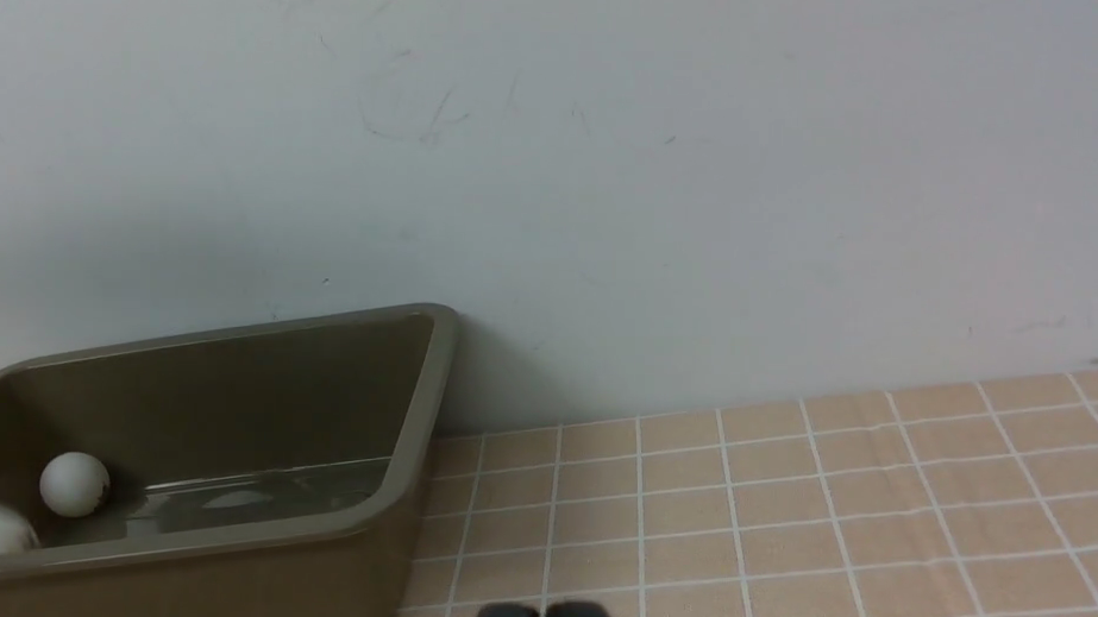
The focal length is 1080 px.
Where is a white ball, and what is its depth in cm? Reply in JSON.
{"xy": [73, 483], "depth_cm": 65.4}
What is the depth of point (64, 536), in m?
0.659
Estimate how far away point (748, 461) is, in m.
0.594
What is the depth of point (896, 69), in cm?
54.2
